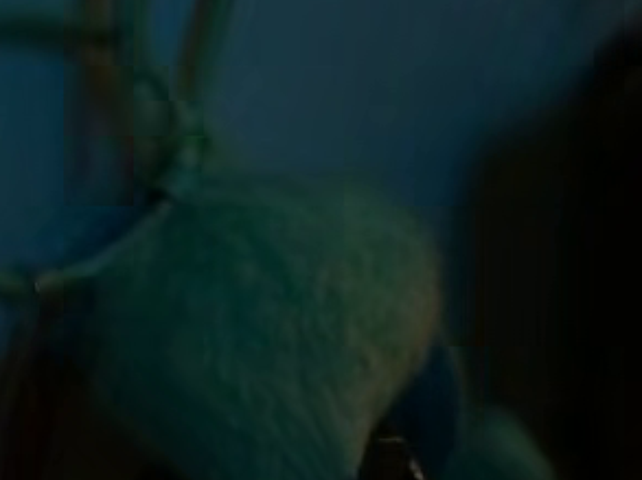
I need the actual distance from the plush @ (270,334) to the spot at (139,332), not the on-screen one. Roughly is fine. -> 14 millimetres
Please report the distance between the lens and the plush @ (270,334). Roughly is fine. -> 85 millimetres
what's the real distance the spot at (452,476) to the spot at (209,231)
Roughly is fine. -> 41 millimetres
